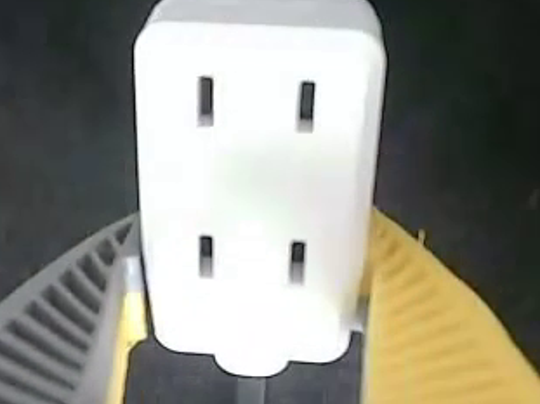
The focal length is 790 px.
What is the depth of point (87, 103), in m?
0.139
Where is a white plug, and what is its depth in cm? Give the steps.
Position in the image: (259, 84)
Edges: (139, 179), (372, 186)
Apparent span = √((372 − 139)² + (186 − 179)²) = 233 px
True span ≈ 3.2 cm
Distance from the camera = focal length × true span ÷ apparent span = 790 × 3.2 ÷ 233 = 10.8 cm
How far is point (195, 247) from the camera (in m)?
0.113
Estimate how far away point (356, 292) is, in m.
0.115
